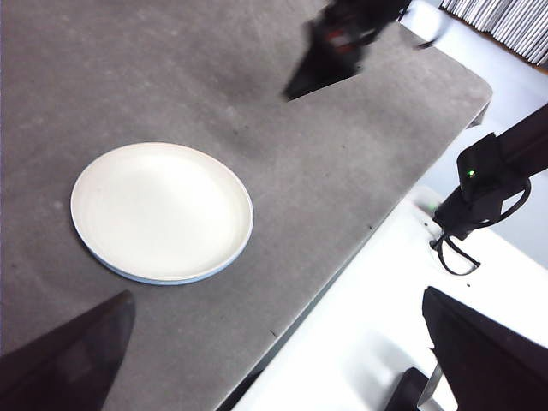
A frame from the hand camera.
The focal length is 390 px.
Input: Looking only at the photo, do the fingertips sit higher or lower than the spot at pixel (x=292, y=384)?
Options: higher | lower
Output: higher
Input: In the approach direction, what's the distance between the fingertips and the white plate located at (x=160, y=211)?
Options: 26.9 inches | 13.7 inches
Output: 13.7 inches
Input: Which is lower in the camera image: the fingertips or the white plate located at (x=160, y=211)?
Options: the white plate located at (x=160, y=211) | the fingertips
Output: the fingertips
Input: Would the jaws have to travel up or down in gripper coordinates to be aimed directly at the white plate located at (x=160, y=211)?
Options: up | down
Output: down
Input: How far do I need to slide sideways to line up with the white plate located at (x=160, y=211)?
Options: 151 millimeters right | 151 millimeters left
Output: 151 millimeters left
